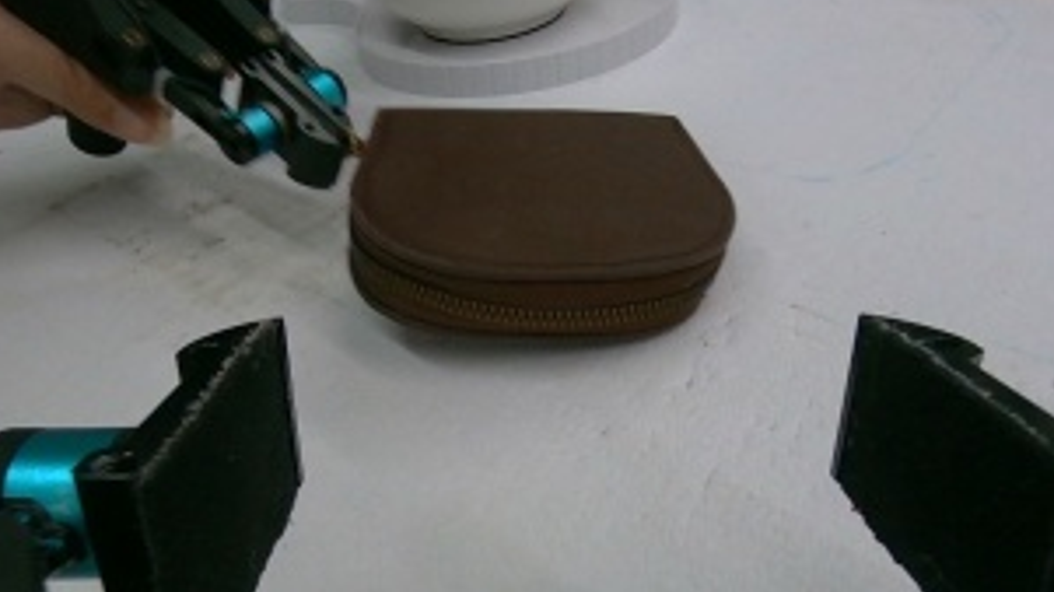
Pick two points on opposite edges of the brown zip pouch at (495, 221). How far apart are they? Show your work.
Physical size ≈ 10.4 cm
Endpoints: (351, 218), (729, 228)
Size in pixels = √((729 - 351)² + (228 - 218)²) = 378 px
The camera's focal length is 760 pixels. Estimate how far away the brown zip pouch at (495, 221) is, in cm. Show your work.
Depth = focal length · physical size / size in pixels = 760 · 10.4 / 378 = 20.9 cm
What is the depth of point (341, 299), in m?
0.247
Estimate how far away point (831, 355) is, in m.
0.199
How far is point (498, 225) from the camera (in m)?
0.209
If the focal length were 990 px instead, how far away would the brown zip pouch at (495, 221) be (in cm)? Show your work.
Depth = focal length · physical size / size in pixels = 990 · 10.4 / 378 = 27.2 cm
